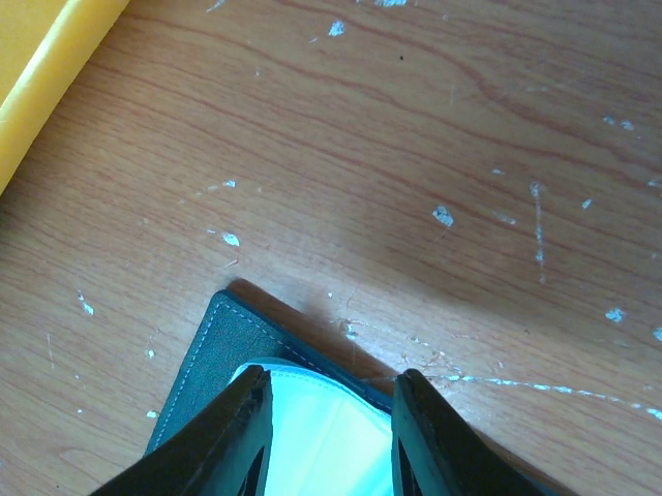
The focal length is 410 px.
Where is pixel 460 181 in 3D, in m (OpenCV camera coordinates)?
(0.036, -0.018, 0.111)

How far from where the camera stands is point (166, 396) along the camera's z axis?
0.158 metres

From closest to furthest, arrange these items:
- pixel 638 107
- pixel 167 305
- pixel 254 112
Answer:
pixel 638 107 → pixel 254 112 → pixel 167 305

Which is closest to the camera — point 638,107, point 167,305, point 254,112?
point 638,107

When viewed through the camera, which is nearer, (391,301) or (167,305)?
(391,301)

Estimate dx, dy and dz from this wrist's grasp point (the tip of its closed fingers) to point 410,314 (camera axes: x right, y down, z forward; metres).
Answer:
(0.023, -0.012, 0.027)

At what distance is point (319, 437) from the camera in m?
0.126

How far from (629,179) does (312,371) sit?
0.323 ft

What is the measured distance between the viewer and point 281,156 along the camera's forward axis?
124 mm

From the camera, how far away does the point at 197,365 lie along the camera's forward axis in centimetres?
14.2

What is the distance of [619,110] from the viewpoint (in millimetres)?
97

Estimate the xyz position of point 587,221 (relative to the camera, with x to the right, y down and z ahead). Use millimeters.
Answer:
(67, -6, 104)

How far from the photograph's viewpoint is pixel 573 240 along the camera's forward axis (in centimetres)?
10.6

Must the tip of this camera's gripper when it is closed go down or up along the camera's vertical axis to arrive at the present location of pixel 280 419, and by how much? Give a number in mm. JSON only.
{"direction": "down", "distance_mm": 21}

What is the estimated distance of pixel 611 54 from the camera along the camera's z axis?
95 millimetres

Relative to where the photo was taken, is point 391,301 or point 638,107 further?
point 391,301

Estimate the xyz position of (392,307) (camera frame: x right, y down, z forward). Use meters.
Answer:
(0.019, 0.019, 0.124)

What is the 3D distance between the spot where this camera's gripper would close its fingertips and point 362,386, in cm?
3.5

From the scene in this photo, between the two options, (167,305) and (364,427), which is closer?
(364,427)

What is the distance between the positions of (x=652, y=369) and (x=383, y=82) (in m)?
0.106

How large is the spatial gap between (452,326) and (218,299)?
7.4 centimetres

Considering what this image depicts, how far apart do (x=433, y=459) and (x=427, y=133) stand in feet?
0.266

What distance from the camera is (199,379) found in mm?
144

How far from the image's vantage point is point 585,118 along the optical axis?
10.0 cm

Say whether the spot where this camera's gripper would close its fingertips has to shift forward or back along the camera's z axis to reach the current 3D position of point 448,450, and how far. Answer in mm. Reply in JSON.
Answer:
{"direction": "back", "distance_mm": 37}

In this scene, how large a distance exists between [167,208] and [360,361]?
0.274 ft

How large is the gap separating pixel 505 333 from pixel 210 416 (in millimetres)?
85
